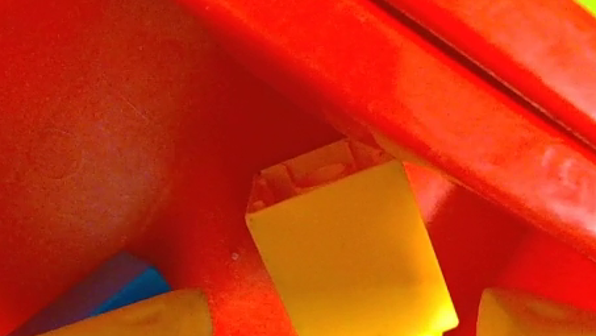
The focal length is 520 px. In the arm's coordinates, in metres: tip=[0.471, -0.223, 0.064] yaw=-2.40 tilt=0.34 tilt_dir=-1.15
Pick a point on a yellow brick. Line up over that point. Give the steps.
Yellow brick: at (347, 276)
Going straight down, the gripper lands at: (339, 298)
Error right in the picture ≈ 0.001 m
Error up in the picture ≈ 0.004 m
Picture right, in the arm's axes = (cos(yaw), sin(yaw)) = (cos(-2.40), sin(-2.40)) = (-0.737, -0.675)
Picture up, in the arm's axes = (-sin(yaw), cos(yaw)) = (0.675, -0.737)
Move = error right × picture right + error up × picture up = 0.001 × (-0.737, -0.675) + 0.004 × (0.675, -0.737) = (0.002, -0.004) m
Target = tip + move = (0.471, -0.223) + (0.002, -0.004) = (0.473, -0.227) m
Length of the move = √(0.002² + (-0.004)²) = 0.004 m
Lined up before the move (within 0.02 m)? 0.004 < 0.02, so yes
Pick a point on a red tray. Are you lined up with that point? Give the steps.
Red tray: at (347, 58)
Going straight down, the gripper lands at: (339, 298)
Error right in the picture ≈ -0.002 m
Error up in the picture ≈ 0.047 m
Picture right, in the arm's axes = (cos(yaw), sin(yaw)) = (cos(-2.40), sin(-2.40)) = (-0.737, -0.675)
Picture up, in the arm's axes = (-sin(yaw), cos(yaw)) = (0.675, -0.737)
Move = error right × picture right + error up × picture up = -0.002 × (-0.737, -0.675) + 0.047 × (0.675, -0.737) = (0.033, -0.033) m
Target = tip + move = (0.471, -0.223) + (0.033, -0.033) = (0.504, -0.256) m
Length of the move = √(0.033² + (-0.033)²) = 0.047 m
Lined up (within 0.02 m)? 0.047 ≥ 0.02, so no
